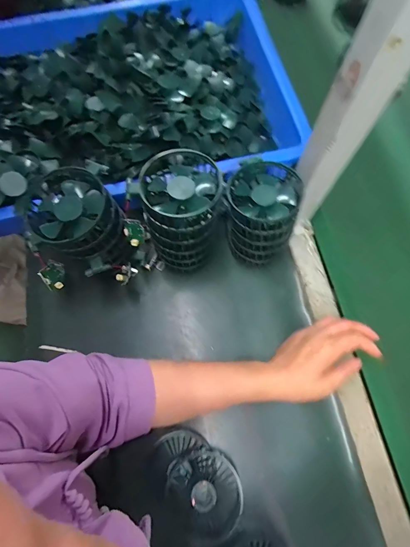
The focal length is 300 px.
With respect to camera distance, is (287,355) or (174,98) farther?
(174,98)

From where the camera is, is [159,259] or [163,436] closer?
[163,436]

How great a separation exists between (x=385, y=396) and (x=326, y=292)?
0.177 m

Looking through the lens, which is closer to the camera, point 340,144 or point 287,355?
point 340,144

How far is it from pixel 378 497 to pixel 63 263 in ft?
1.605

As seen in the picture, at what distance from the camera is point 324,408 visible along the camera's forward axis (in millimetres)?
400

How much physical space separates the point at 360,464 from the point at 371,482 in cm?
1.9

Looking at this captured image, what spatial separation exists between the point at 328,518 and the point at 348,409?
12.4 cm

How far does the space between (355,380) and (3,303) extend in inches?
39.42

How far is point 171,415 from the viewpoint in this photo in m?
0.367

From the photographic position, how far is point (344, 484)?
1.204 feet

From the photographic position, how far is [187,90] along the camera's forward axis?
466mm

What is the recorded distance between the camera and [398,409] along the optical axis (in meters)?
0.437

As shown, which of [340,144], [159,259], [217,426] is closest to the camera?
[340,144]

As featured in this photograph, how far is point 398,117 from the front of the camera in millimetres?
510

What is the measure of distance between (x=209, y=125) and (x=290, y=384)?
37.5 centimetres

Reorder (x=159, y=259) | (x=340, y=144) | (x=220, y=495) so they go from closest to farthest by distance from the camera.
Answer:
(x=340, y=144)
(x=220, y=495)
(x=159, y=259)

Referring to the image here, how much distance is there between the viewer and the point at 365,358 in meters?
0.467

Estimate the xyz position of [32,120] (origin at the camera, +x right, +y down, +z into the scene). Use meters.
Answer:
(-0.256, -0.227, 0.450)

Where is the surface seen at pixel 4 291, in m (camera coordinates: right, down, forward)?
(-0.611, 0.054, 0.925)

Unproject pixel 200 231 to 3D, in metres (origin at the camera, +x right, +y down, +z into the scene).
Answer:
(-0.005, -0.049, 0.358)

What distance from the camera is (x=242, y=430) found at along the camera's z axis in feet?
1.311

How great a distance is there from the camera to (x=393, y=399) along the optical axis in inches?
17.47
